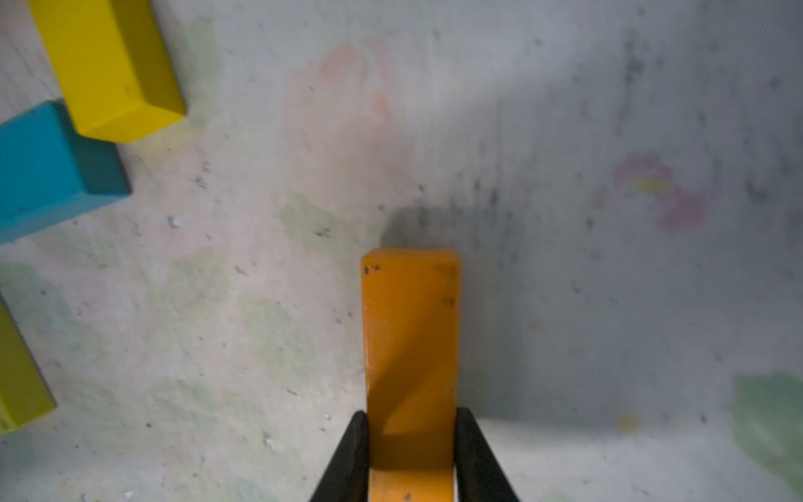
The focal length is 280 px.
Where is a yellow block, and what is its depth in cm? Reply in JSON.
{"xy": [411, 279], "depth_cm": 7.5}
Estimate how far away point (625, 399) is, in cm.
9.3
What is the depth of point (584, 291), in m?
0.09
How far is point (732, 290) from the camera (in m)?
0.08
